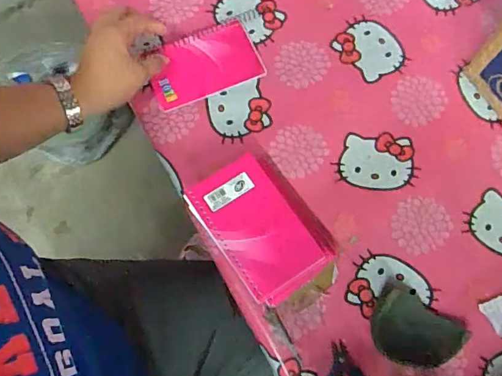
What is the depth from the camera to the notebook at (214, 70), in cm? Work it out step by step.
Edge pixels: (150, 85), (255, 47)
Physical size across the view ≈ 13.3 cm
Apparent size = sqrt((255 - 150)^2 + (85 - 47)^2) = 112 px
Focal length ≈ 460 px
Depth = focal length * physical size / apparent size = 460 * 13.3 / 112 = 54.6 cm
